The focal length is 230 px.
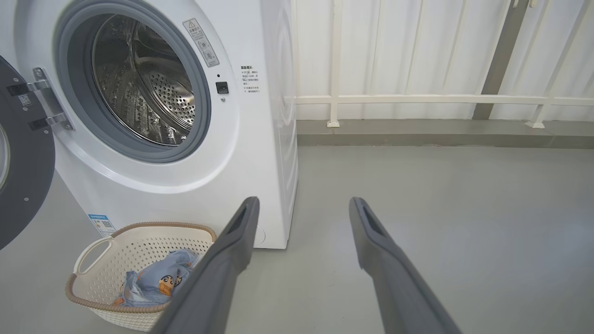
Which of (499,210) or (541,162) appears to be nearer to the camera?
(499,210)

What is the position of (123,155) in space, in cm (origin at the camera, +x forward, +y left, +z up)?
(53.8, 40.3, 2.9)

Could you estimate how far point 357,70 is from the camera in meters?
1.18

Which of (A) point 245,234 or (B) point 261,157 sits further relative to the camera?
(B) point 261,157

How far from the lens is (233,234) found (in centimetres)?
7.6

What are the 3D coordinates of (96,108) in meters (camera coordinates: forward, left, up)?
(0.511, 0.448, 0.135)

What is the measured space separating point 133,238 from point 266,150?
0.43 metres

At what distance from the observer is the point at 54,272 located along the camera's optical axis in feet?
2.03

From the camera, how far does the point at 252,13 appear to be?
0.35 meters

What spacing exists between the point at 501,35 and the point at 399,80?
1.595 ft

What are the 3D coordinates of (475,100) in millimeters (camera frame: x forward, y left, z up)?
(1141, -922, 341)

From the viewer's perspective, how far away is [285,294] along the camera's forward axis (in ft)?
1.77

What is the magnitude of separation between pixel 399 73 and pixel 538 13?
2.110 feet

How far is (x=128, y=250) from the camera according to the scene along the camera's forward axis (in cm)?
58.1

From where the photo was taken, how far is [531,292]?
0.50m

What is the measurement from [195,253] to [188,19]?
53.3 centimetres

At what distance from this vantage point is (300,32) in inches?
43.35

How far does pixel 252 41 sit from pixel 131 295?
0.52 metres

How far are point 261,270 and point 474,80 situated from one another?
133.6cm

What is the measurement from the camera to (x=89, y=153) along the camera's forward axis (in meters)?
0.54

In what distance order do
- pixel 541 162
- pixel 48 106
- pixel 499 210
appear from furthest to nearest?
1. pixel 541 162
2. pixel 499 210
3. pixel 48 106

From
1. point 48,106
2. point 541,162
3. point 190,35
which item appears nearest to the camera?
point 190,35

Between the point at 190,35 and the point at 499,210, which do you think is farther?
the point at 499,210
